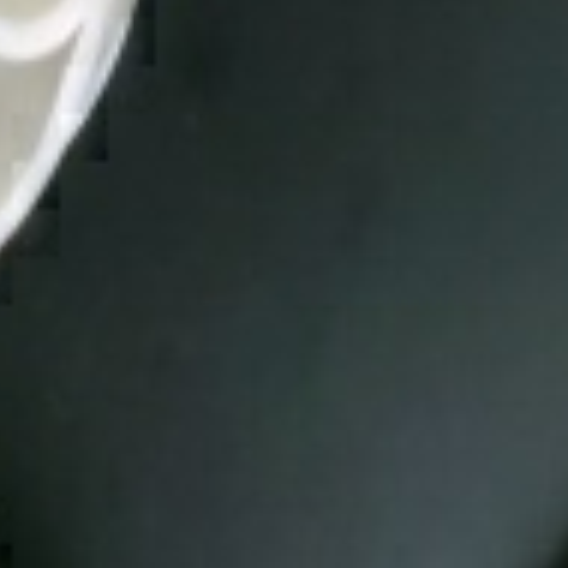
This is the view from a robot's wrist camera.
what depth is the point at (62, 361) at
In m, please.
0.207
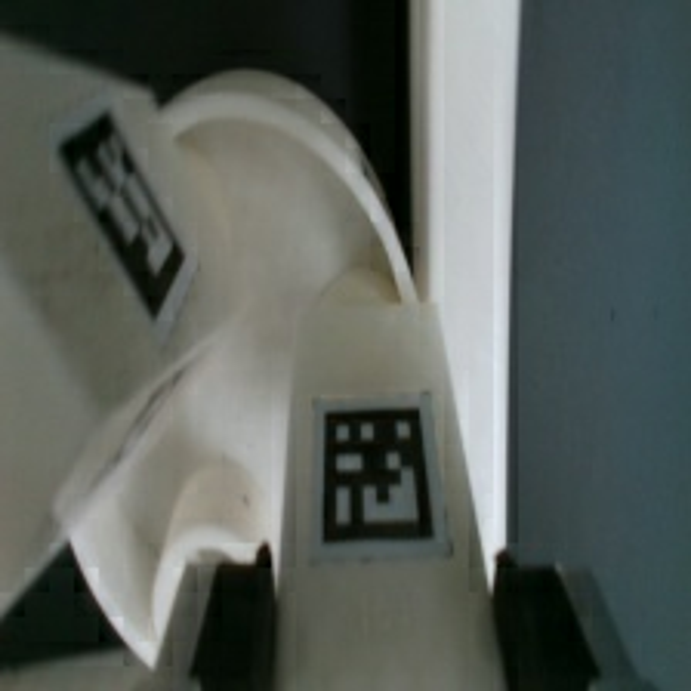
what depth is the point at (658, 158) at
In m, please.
0.153
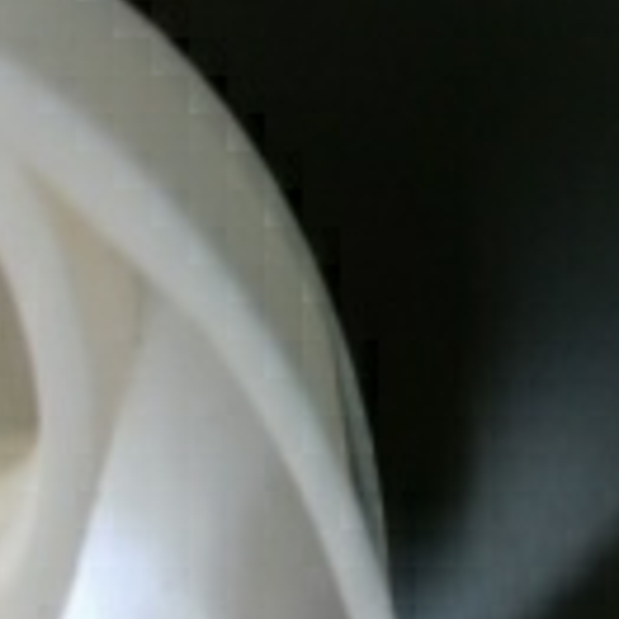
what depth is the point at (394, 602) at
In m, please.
0.096
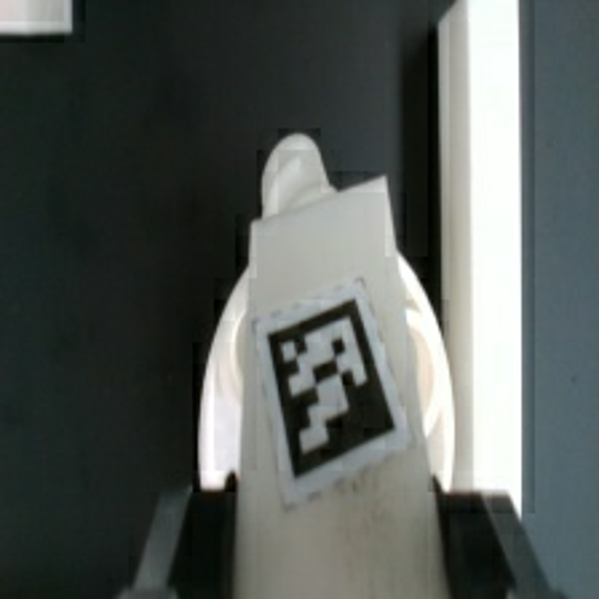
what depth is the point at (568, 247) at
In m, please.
0.203
